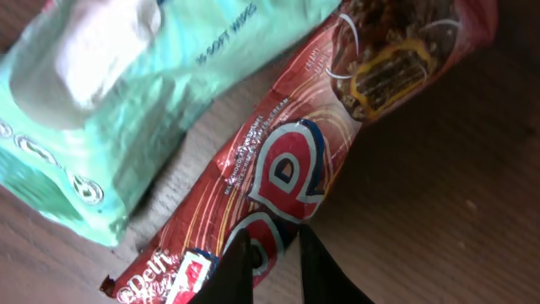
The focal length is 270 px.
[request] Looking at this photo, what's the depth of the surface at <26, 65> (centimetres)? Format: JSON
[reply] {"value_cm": 7.3}
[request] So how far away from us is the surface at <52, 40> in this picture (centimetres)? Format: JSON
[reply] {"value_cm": 7.3}
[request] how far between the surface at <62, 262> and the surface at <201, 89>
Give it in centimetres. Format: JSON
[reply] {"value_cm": 10.9}
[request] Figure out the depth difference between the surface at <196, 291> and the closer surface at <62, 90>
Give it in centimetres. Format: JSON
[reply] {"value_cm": 2.2}
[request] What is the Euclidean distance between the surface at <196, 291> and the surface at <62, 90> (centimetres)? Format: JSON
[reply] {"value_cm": 7.7}
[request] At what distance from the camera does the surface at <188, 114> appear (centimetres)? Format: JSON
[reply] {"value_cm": 9.7}
